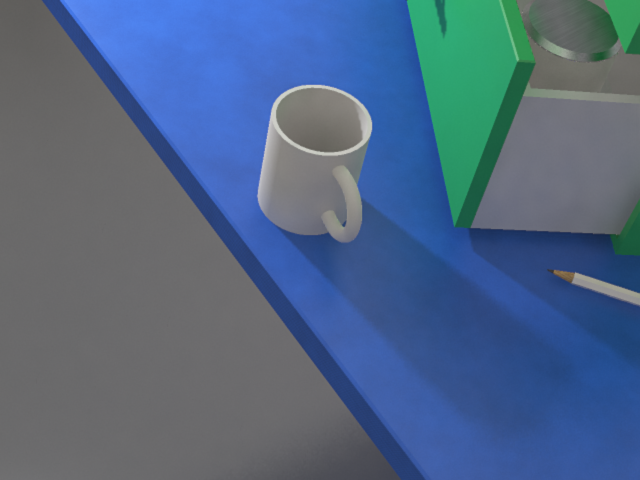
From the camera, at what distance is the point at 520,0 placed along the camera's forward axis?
97.9cm

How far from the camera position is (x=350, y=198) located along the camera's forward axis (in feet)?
2.336

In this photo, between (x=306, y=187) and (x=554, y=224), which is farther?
(x=554, y=224)

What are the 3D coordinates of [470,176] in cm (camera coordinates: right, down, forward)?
(10.3, -4.4, 75.5)

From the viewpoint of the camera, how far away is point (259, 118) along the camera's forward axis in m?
0.842

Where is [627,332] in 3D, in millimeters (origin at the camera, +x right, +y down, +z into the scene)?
(213, 64, 761)

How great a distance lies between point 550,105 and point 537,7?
11.5 cm

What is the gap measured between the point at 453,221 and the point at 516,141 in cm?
8.8

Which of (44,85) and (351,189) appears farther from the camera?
(44,85)

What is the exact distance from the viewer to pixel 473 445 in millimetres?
682

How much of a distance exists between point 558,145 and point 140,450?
867 mm

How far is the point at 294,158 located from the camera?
0.721 meters

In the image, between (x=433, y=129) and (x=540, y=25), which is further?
(x=433, y=129)

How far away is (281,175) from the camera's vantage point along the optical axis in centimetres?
74.0

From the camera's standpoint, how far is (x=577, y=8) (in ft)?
2.604

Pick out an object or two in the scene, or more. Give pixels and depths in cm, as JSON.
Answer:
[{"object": "mug", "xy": [311, 176], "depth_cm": 72.8}]

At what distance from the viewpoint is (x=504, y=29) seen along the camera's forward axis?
0.697 m

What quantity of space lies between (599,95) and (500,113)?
66 mm
